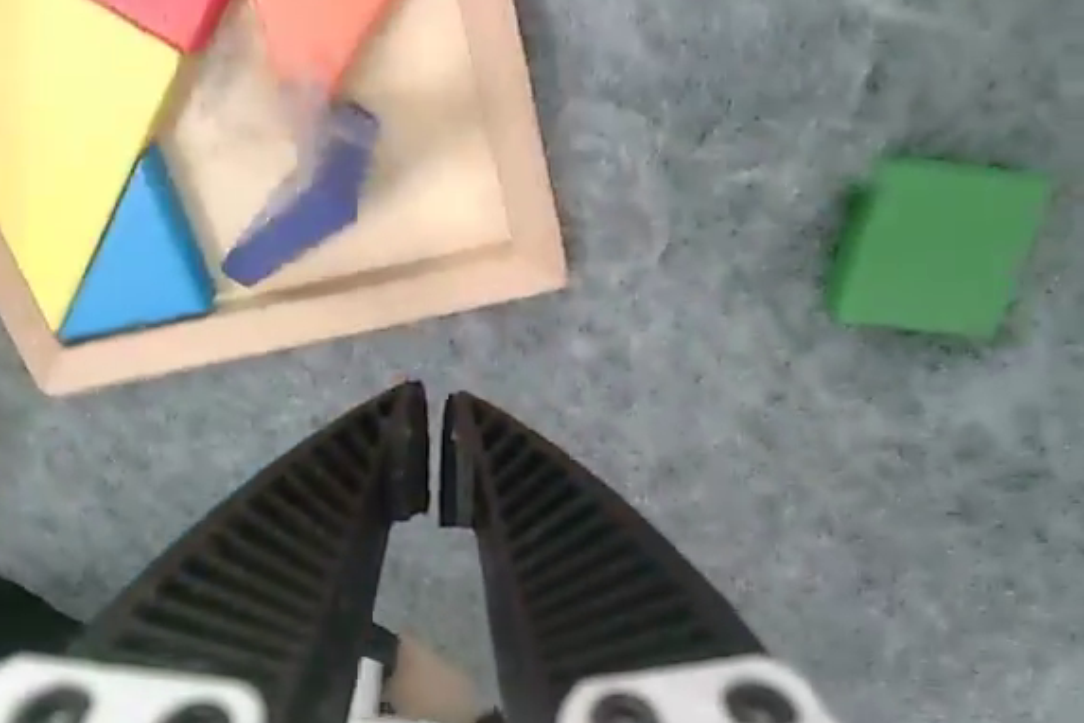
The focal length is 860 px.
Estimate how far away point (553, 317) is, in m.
0.198
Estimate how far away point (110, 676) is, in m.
0.075
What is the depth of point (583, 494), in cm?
10.4
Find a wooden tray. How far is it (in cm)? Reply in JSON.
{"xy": [502, 108], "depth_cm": 17.3}
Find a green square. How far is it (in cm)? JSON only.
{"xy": [933, 246], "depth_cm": 18.0}
